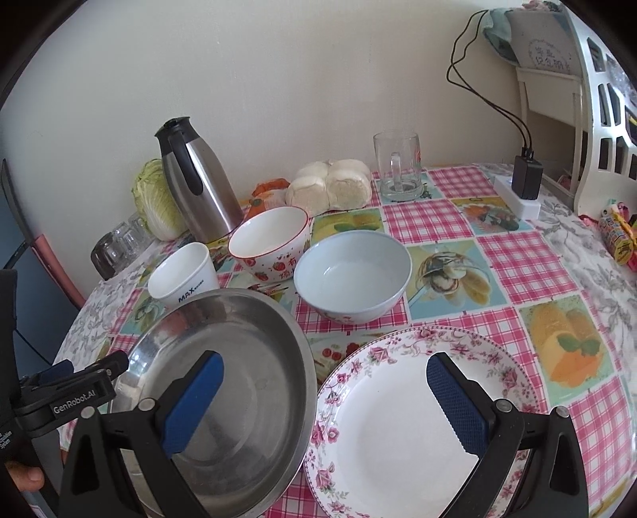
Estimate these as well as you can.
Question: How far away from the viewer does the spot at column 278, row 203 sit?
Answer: Approximately 44.9 centimeters

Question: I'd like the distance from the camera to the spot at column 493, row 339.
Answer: Approximately 19.0 centimeters

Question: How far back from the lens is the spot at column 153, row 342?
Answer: Approximately 22.8 centimeters

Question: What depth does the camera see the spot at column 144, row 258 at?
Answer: Approximately 54.1 centimeters

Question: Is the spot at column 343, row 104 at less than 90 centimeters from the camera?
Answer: Yes

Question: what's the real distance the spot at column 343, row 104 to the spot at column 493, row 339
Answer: Approximately 55.0 centimeters

